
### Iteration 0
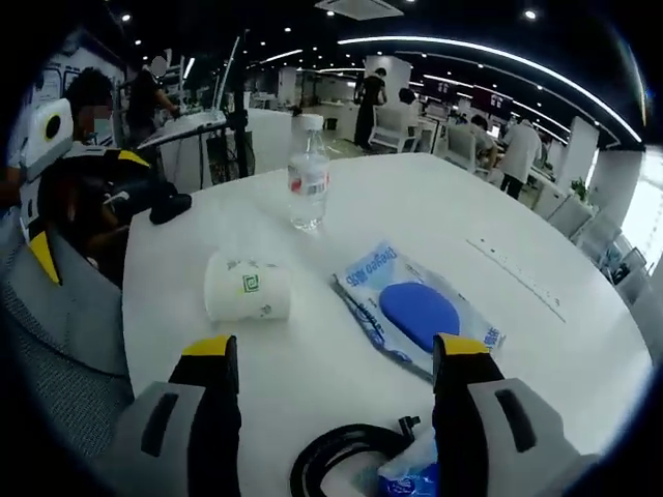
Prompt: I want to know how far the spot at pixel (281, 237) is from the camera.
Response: ~33.5 centimeters


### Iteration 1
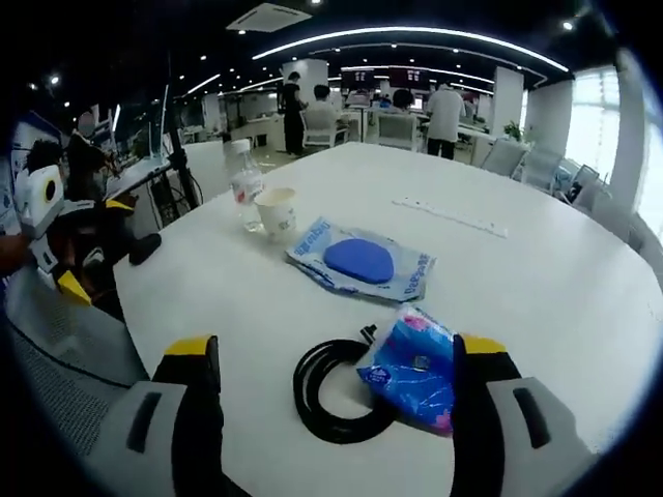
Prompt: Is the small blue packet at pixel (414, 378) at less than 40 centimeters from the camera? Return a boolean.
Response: True

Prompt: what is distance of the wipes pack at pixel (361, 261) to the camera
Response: ~32.4 centimeters

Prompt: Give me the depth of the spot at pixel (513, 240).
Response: ~37.2 centimeters

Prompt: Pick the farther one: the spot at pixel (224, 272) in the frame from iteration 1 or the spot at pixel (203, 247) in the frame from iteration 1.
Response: The spot at pixel (203, 247) in the frame from iteration 1

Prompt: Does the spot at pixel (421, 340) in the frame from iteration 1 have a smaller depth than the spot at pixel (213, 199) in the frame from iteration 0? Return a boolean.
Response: True

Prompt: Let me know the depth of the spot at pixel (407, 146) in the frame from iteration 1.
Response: ~212.0 centimeters

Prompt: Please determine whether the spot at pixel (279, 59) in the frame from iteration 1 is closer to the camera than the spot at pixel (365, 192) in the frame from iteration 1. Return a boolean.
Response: False

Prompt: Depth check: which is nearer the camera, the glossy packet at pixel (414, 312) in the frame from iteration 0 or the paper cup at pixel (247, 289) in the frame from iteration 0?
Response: The paper cup

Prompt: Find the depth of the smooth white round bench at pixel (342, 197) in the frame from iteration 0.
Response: ~46.0 centimeters

